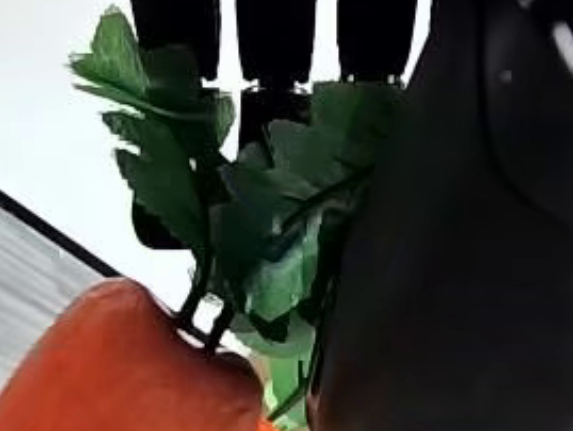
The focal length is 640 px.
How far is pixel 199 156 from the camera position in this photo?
114 millimetres

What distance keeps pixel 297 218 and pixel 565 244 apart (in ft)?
0.16

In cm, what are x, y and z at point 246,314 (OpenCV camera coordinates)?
(-0.6, 1.6, 10.8)

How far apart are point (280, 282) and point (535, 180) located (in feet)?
0.18

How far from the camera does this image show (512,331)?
0.07 meters

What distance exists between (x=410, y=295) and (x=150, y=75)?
64mm

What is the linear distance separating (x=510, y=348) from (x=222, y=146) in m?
0.06

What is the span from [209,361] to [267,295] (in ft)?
0.05

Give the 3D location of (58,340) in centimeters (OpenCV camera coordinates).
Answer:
(-3.7, 2.0, 11.3)

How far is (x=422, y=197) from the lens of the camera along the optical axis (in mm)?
67

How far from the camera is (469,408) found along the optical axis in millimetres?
82

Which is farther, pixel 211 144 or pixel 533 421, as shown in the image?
pixel 211 144

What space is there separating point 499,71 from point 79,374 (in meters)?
0.08

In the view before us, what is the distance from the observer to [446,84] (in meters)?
0.06

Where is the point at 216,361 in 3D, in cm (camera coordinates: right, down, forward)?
(-1.1, 2.4, 11.2)

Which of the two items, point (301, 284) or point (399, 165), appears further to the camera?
point (301, 284)

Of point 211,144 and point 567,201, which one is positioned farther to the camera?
point 211,144

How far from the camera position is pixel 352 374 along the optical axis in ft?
0.29

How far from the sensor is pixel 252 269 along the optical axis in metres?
0.11

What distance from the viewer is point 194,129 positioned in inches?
4.44

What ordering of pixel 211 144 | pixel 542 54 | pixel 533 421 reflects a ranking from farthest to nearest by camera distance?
1. pixel 211 144
2. pixel 533 421
3. pixel 542 54

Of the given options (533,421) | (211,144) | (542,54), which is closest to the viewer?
(542,54)

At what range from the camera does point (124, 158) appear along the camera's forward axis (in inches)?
4.57
